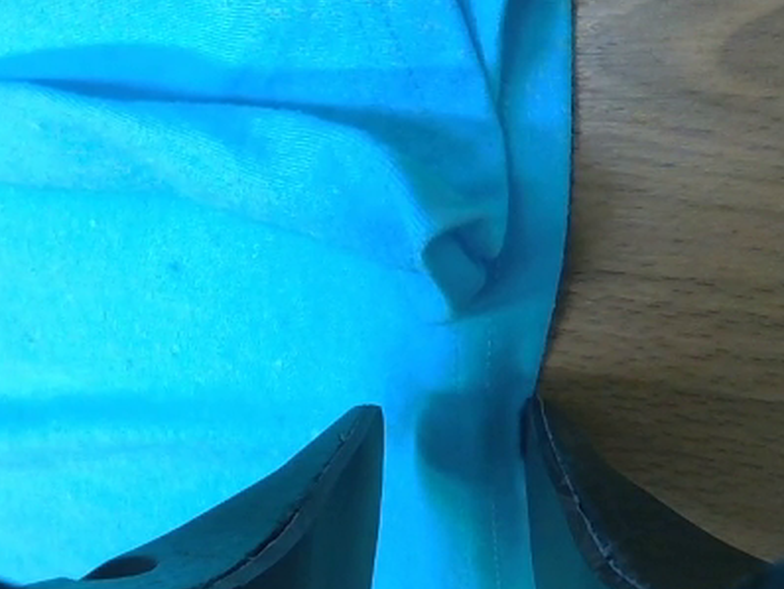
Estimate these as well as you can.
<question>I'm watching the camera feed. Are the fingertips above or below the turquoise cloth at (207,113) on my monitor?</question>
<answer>Below</answer>
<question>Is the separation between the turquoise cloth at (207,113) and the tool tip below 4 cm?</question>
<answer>No</answer>
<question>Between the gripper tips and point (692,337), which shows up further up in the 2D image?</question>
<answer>Point (692,337)</answer>
